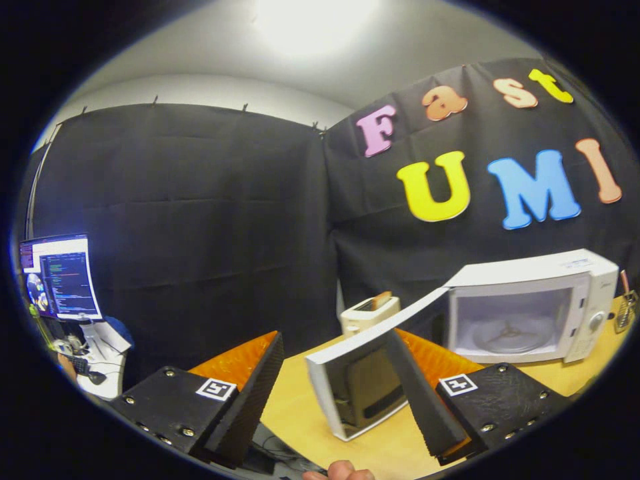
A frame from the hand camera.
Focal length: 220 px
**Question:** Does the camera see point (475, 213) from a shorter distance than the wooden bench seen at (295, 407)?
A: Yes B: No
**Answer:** B

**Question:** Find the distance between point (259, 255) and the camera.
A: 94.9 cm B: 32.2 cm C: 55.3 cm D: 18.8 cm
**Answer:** A

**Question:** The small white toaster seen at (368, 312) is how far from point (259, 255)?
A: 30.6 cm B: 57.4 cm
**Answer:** B

